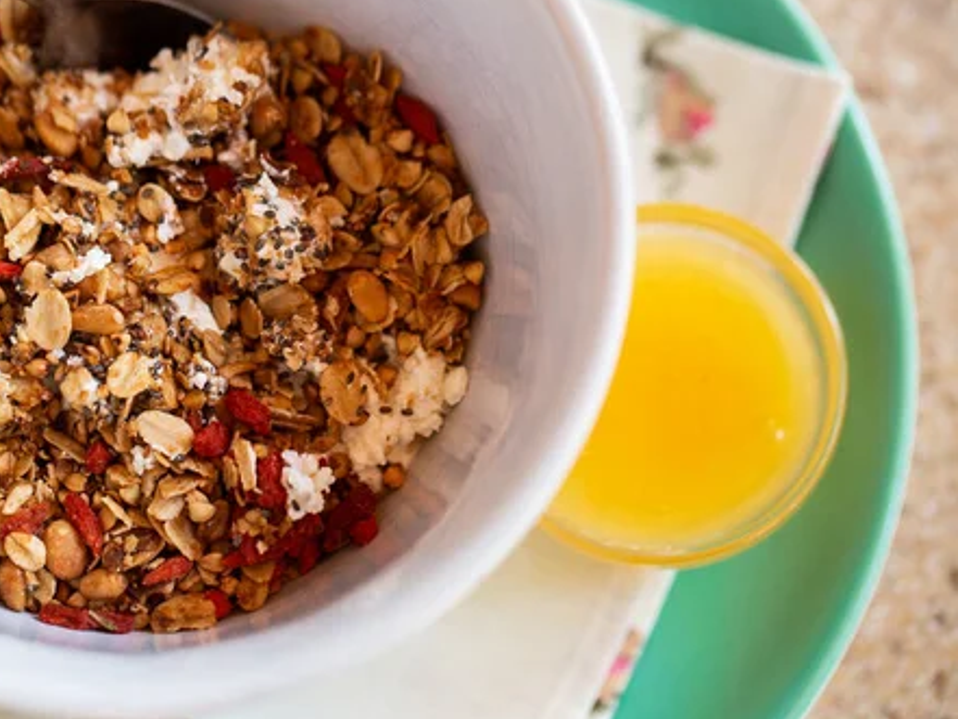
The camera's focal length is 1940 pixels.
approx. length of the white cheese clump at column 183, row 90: 2.8 cm.
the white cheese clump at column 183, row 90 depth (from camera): 30.5 cm.
